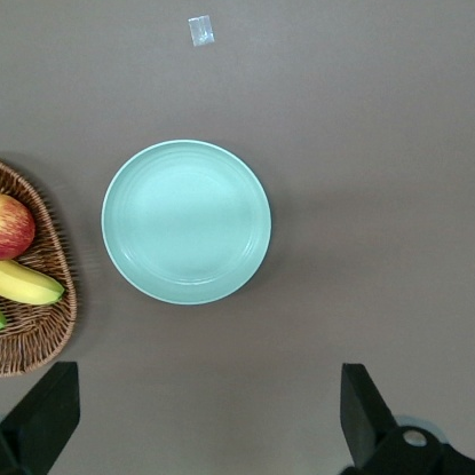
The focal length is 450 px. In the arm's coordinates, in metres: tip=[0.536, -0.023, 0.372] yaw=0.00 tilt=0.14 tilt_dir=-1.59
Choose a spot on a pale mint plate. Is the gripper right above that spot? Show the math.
Pale mint plate: at (185, 216)
Where the gripper would land: (231, 186)
Gap right in the image ~ -0.055 m
Gap up in the image ~ -0.037 m
Image right, in the arm's axes = (cos(yaw), sin(yaw)) = (cos(0.00), sin(0.00)) = (1.000, 0.000)
Image up, in the arm's axes = (-sin(yaw), cos(yaw)) = (0.000, 1.000)
Move = gap right * image right + gap up * image up = -0.055 * (1.000, 0.000) + (-0.037) * (0.000, 1.000) = (-0.055, -0.037) m
Target = tip + move = (0.536, -0.023) + (-0.055, -0.037) = (0.481, -0.060) m
Length of the move = sqrt((-0.055)**2 + (-0.037)**2) = 0.066 m
Lined up (within 0.02 m)? 0.066 >= 0.02, so no
